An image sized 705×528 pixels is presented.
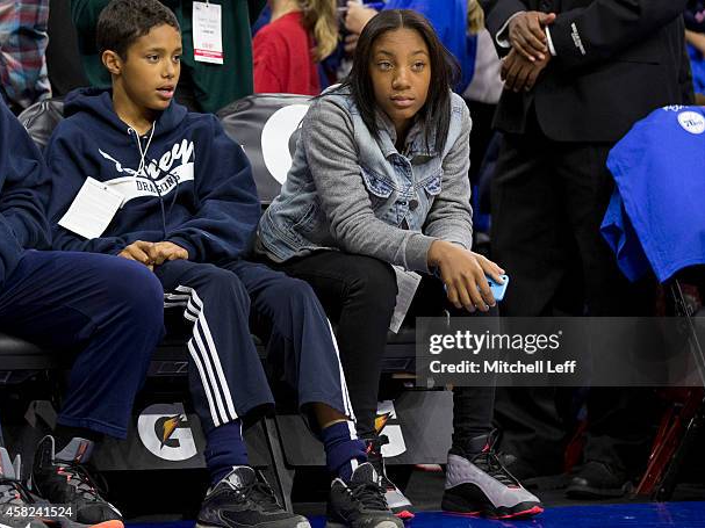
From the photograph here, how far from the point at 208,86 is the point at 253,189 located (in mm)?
1407

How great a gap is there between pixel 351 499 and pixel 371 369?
494 millimetres

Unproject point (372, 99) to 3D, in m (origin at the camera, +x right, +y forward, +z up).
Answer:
(0.05, 6.66, 0.42)

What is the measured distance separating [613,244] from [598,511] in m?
1.21

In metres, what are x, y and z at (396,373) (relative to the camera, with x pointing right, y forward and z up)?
(0.11, 6.64, -0.28)

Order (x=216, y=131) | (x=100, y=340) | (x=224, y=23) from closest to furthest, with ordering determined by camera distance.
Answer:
(x=100, y=340) < (x=216, y=131) < (x=224, y=23)

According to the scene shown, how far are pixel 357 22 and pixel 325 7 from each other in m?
0.21

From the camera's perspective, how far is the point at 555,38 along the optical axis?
7.60 m

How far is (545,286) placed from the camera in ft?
26.1

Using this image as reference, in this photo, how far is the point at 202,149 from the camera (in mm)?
6930

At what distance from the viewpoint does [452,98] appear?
6.89 metres

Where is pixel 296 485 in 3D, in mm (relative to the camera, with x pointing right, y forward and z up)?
(-144, 6699, -571)

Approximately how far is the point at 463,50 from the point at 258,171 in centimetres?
212

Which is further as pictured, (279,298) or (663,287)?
(663,287)

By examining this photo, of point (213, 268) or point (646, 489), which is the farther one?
point (646, 489)

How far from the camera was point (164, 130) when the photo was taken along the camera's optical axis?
22.5 ft

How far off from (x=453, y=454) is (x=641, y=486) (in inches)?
42.3

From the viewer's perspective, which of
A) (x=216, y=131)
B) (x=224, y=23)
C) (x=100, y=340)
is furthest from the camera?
(x=224, y=23)

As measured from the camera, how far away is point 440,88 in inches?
264

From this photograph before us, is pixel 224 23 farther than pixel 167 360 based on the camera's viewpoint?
Yes

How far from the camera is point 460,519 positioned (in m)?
6.27

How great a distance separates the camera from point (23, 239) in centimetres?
614

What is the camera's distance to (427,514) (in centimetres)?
643
